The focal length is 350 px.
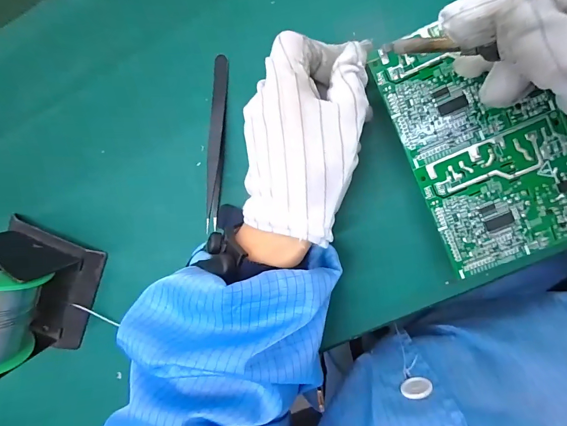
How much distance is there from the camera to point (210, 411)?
0.216 m

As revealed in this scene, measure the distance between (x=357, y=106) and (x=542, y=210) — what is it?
14.4 cm

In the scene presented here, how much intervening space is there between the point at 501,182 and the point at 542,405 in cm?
13.4

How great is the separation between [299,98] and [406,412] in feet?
0.631

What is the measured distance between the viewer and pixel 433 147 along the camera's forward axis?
0.230 m

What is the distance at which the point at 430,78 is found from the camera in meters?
0.226

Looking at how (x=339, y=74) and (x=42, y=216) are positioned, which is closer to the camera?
(x=339, y=74)

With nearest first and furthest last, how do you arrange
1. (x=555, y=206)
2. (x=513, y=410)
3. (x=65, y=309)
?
1. (x=513, y=410)
2. (x=555, y=206)
3. (x=65, y=309)

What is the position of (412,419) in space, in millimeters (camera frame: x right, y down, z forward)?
(74, 118, 196)

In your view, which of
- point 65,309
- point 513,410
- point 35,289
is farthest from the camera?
point 65,309

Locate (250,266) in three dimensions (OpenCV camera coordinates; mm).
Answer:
(-20, 32, 215)

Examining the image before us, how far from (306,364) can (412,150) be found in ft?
0.507

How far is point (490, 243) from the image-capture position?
230mm

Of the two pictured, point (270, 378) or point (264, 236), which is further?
point (264, 236)

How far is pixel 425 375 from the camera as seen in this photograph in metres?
0.232

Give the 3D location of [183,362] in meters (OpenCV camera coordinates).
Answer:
(-0.054, 0.081, 0.195)

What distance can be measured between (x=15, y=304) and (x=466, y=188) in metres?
0.328

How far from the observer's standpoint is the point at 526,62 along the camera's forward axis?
0.153m

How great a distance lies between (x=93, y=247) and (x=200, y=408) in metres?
0.166

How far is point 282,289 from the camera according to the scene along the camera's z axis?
0.202m

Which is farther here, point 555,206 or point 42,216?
point 42,216

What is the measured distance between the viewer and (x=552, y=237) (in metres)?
0.222

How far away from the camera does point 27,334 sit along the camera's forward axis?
0.280m
